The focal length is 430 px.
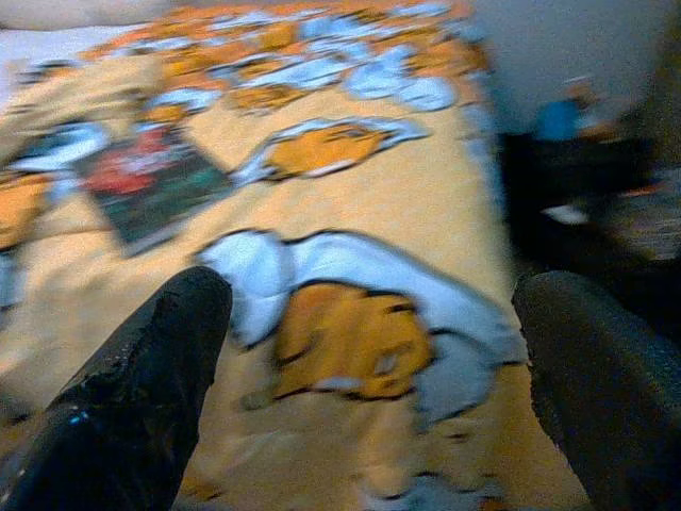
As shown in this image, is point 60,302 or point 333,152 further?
point 333,152

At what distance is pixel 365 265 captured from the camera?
1.278 feet

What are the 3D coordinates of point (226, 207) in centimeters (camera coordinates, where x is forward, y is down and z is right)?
(45.2, -4.7, -11.8)

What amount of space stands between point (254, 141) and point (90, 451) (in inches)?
20.93

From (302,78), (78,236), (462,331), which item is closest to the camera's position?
(462,331)

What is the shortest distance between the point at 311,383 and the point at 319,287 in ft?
0.311

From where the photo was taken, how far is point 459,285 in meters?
0.386

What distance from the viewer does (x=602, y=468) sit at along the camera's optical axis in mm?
70

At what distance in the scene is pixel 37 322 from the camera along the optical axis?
41.8 cm

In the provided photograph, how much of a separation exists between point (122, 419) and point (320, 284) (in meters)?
0.328

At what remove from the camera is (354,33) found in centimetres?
97.7

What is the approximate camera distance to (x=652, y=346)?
0.065 m

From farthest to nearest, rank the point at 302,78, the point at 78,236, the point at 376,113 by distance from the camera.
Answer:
the point at 302,78 → the point at 376,113 → the point at 78,236

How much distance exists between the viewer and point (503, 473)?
0.500 metres

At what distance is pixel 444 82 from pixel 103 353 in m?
0.718

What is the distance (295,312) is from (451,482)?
0.271 meters

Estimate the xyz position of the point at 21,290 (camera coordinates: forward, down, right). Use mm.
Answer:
(427, 36, -310)

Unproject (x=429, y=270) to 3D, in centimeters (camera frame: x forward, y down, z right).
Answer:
(38.7, 1.6, 7.8)

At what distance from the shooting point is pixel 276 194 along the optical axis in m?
0.456

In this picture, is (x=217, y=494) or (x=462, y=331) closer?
(x=462, y=331)

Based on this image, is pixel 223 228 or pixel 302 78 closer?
pixel 223 228

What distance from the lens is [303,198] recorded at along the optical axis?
1.466ft

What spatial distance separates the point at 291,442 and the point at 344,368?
12.2 cm
